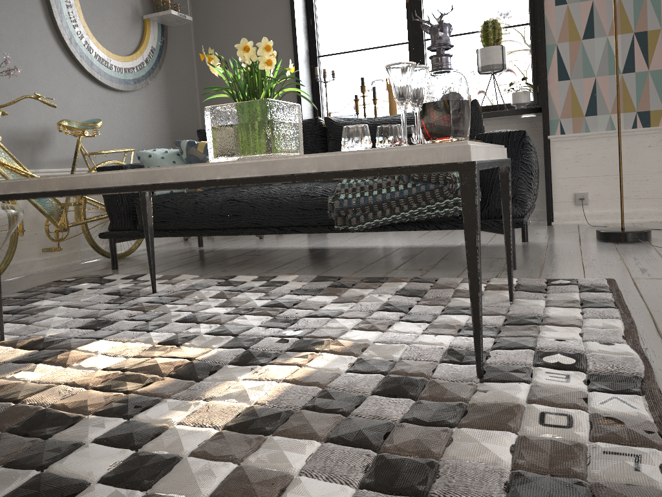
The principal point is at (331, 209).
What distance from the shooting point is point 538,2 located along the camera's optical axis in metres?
3.74

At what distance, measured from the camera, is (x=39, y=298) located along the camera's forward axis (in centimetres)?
240

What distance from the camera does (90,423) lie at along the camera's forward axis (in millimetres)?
1084

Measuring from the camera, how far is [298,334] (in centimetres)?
159

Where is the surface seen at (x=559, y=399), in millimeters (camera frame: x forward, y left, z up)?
(1024, -409, -340)

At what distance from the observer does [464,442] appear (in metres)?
0.90

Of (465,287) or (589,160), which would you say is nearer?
(465,287)

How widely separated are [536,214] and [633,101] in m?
0.99

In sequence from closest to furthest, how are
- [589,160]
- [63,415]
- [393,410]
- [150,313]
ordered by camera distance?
[393,410]
[63,415]
[150,313]
[589,160]

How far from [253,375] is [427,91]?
0.94 metres

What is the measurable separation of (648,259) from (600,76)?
66.5 inches

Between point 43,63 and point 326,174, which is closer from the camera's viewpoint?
point 326,174

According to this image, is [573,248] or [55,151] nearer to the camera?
[573,248]

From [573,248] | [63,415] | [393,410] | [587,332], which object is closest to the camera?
[393,410]

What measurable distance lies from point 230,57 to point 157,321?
128 inches

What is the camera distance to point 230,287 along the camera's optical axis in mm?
2352

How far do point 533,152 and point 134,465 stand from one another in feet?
6.58

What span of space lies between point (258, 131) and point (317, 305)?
0.66m

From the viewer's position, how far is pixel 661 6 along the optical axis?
3.52 meters

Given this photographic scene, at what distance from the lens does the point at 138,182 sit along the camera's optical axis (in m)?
1.47

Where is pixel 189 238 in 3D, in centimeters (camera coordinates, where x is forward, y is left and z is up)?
(463, 114, -24)

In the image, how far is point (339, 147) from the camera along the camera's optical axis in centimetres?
320

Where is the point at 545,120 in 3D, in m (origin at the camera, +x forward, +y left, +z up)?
(3.79, -1.43, 0.59)
